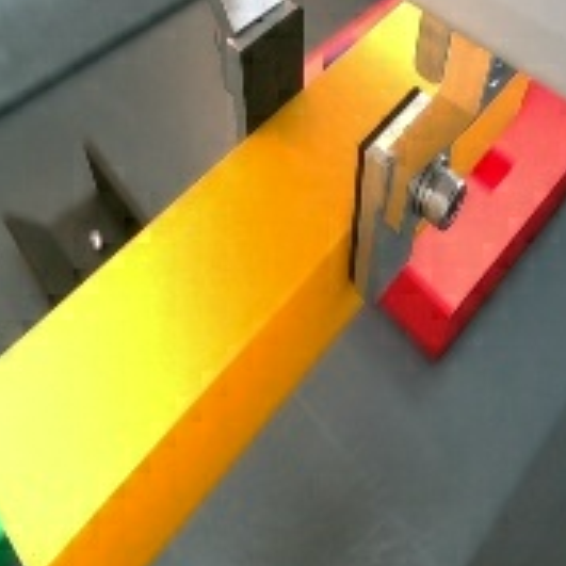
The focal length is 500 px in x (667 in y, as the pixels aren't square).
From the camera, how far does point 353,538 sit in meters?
0.332

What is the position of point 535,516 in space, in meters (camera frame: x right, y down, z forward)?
(0.163, 0.113, 0.310)

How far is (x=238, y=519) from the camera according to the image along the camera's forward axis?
0.339 metres

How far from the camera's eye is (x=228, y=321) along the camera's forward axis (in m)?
0.116

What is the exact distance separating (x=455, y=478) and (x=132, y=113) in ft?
1.357

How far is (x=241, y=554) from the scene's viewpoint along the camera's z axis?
328mm

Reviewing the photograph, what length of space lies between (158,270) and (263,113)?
0.179 ft

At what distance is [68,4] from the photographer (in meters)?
0.562

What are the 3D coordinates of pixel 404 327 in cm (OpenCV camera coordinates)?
(10.0, 2.8, 40.7)

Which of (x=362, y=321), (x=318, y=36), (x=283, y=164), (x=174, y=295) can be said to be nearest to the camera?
(x=174, y=295)

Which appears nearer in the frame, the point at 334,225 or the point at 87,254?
the point at 334,225

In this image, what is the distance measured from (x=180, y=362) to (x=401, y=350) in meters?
0.314

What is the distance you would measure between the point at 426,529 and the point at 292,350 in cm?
24.8

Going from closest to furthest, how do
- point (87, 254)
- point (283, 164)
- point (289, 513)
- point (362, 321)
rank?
1. point (283, 164)
2. point (289, 513)
3. point (362, 321)
4. point (87, 254)

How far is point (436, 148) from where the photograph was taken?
114 millimetres

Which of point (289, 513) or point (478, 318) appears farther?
point (478, 318)

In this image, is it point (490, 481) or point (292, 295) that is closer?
point (292, 295)

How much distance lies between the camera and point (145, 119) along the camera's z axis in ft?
1.738

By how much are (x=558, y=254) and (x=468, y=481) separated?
7.70 inches

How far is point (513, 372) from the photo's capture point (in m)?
0.390

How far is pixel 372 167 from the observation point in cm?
11.4

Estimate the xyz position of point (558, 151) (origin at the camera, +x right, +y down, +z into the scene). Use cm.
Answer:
(23.6, -8.4, 42.5)
